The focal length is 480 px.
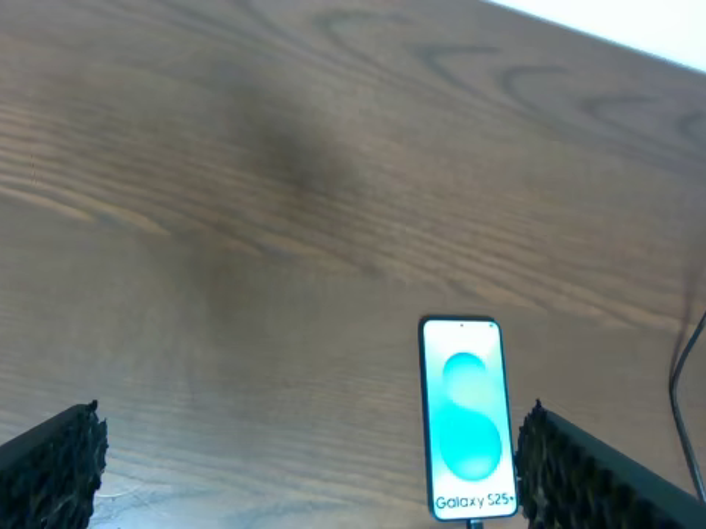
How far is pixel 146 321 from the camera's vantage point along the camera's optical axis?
1.141 ft

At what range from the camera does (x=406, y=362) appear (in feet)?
1.324

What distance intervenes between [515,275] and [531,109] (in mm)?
192

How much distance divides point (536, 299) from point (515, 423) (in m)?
0.116

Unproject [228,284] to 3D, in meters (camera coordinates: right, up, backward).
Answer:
(-0.100, -0.016, -0.375)

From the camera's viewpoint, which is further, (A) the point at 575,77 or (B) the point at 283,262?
(A) the point at 575,77

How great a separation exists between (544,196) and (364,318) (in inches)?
9.30

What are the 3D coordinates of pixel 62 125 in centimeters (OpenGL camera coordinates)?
(-23.5, 11.3, -36.7)

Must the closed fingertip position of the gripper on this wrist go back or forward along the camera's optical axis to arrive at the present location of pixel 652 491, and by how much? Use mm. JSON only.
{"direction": "back", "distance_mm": 29}

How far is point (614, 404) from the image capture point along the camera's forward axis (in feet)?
1.494

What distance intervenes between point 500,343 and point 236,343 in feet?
0.751

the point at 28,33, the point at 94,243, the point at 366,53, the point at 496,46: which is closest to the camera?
the point at 94,243

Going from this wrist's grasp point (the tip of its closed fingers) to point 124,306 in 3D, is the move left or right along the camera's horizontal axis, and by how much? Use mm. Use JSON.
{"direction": "left", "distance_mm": 163}

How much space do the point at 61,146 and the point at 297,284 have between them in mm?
220

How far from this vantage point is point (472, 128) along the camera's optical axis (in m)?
0.494

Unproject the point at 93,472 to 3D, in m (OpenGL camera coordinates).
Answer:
(-0.050, -0.040, -0.088)

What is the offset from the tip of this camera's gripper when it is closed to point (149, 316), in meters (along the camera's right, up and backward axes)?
(-0.145, -0.006, -0.254)

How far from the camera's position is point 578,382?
450mm

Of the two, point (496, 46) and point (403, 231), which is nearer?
point (403, 231)

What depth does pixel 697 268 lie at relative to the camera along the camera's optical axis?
535mm

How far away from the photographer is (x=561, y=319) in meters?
0.463

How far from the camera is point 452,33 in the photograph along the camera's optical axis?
20.49 inches

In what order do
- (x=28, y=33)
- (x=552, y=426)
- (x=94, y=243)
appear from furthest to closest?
(x=28, y=33) > (x=94, y=243) > (x=552, y=426)

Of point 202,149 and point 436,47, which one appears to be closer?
point 202,149

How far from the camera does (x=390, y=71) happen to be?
482 millimetres

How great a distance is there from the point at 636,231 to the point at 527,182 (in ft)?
0.435

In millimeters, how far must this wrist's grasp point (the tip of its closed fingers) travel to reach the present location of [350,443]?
295
